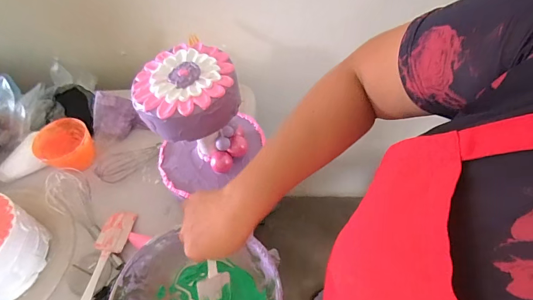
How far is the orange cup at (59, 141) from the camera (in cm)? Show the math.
Endpoints: (31, 146), (95, 146)
Real span ≈ 13.4 cm
Span in pixels = 95 − 31 = 64 px
Focal length ≈ 330 px
Depth = focal length × real span / span in pixels = 330 × 13.4 / 64 = 69.1 cm
